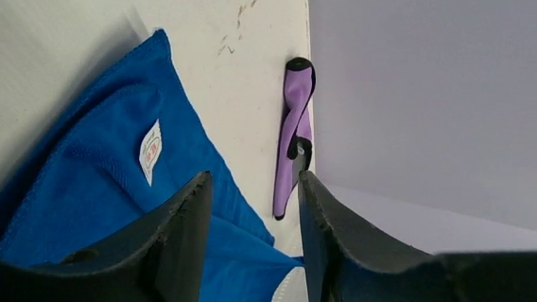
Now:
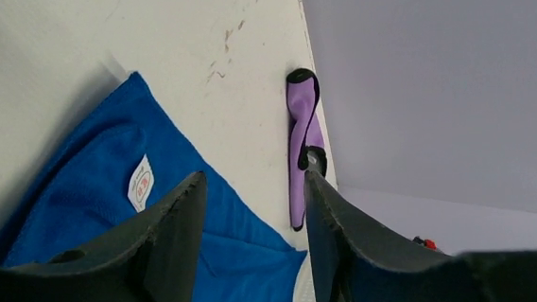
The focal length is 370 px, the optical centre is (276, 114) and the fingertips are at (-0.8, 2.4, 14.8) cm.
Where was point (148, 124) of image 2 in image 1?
[163, 88]
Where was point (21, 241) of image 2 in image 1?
[35, 191]
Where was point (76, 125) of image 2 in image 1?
[96, 76]
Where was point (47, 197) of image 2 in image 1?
[64, 148]
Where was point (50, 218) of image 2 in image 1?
[63, 171]
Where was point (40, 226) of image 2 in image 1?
[53, 178]
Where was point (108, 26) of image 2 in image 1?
out of view
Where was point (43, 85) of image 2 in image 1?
[69, 28]
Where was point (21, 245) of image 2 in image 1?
[35, 195]
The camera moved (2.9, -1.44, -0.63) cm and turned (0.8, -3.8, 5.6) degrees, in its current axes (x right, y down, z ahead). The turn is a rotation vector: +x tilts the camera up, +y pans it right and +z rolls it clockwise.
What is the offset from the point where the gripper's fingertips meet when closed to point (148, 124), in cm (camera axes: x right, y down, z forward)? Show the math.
Same point in image 1: (163, 88)
Lens distortion: small
With the camera's turn undone = (163, 88) rotated by (-0.8, 3.8, -5.6) degrees = (188, 103)
Disparity in x = 188 - 148 = 40 px
Pixels from centre = 188 - 276 = -88 px
Depth = (focal length * move right - pixels from centre * move ahead) / disparity = (370 * 2.9 - (-88) * (-0.63)) / 40 = (1073 - 55.44) / 40 = 1017.56 / 40 = 25.4 cm
Right of the camera = (x - centre x) * depth / focal length = (148 - 276) * 25.4 / 370 = -8.8 cm
Down from the camera = (y - centre y) * depth / focal length = (124 - 114) * 25.4 / 370 = 0.7 cm
From the fingertips = (right, down, depth) - fingertips = (-8.8, 0.7, 25.4) - (-0.8, 2.4, 14.8) = (-8.0, -1.7, 10.6) cm
If I closed now, would that point be between the fingertips? no
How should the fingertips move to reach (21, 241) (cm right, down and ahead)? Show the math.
Same point in image 1: (35, 191)
Lens distortion: small
With the camera's turn undone = (35, 191) rotated by (-0.8, 3.8, -5.6) degrees = (76, 214)
Disparity in x = 76 - 21 = 55 px
Pixels from centre = 76 - 276 = -200 px
Depth = (focal length * move right - pixels from centre * move ahead) / disparity = (370 * 2.9 - (-200) * (-0.63)) / 55 = (1073 - 126) / 55 = 947 / 55 = 17.2 cm
Right of the camera ≈ -12.1 cm
Down from the camera ≈ 6.0 cm
From the fingertips = (right, down, depth) - fingertips = (-12.1, 6.0, 17.2) - (-0.8, 2.4, 14.8) = (-11.3, 3.6, 2.4) cm
If I closed now, would that point be between the fingertips? no
